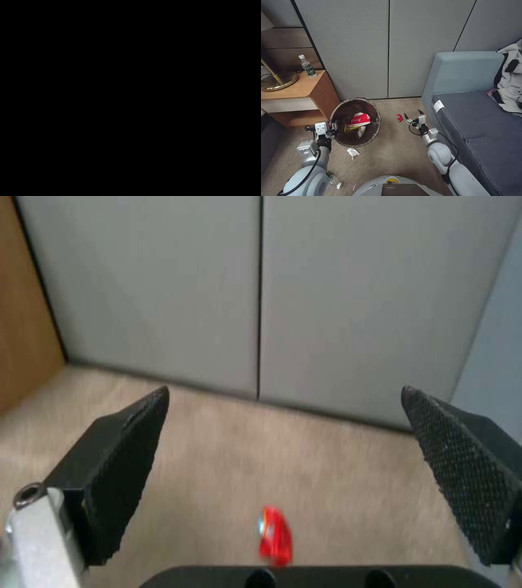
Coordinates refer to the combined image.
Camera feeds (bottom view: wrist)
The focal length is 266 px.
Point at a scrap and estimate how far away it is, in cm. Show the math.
Location: (275, 534)
Opposite edges: (260, 536), (292, 536)
Span in the image = 292 − 260 = 32 px
True span ≈ 5.1 cm
Depth = focal length × true span / span in the image = 266 × 5.1 / 32 = 42.4 cm
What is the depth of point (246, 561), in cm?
41.3
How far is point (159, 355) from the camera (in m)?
0.672
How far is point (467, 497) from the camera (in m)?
0.083
